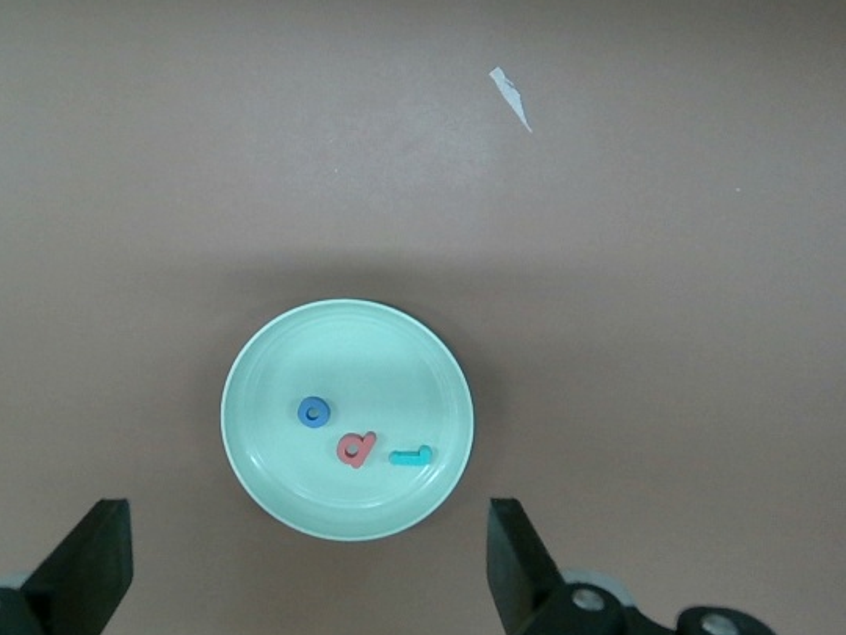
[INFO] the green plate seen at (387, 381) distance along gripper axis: 32.0 cm
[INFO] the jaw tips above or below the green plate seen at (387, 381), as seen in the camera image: below
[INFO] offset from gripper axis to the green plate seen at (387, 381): 4.0 cm to the right, 4.5 cm down
